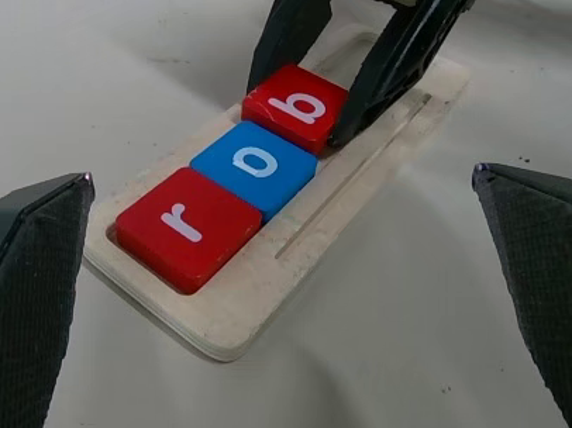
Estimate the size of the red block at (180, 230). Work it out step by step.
Actual size: about 3.2 cm
Opposite edges: (147, 264), (223, 188)
Apparent size = sqrt((223 - 147)^2 + (264 - 188)^2) = 107 px
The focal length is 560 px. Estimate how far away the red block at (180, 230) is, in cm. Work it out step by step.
Distance = focal length * actual size / apparent size = 560 * 3.2 / 107 = 16.7 cm
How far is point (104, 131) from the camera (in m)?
0.197
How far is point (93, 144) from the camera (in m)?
0.192
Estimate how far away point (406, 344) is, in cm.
14.4
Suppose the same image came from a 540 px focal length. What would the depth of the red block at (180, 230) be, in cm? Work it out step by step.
Distance = focal length * actual size / apparent size = 540 * 3.2 / 107 = 16.1 cm
